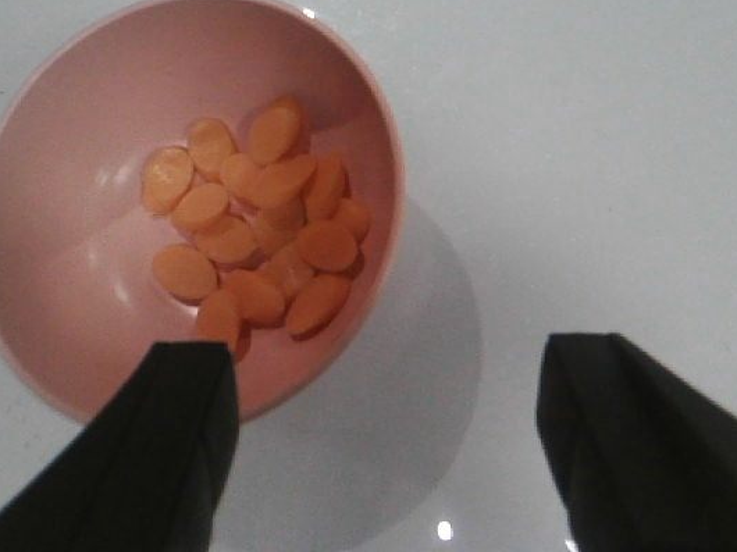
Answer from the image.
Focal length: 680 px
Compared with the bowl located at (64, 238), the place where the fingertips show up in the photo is lower.
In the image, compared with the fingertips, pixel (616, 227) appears higher.
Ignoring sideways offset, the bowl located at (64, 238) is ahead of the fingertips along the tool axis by 4.2 inches.
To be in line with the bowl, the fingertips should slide 4.1 inches to the left.
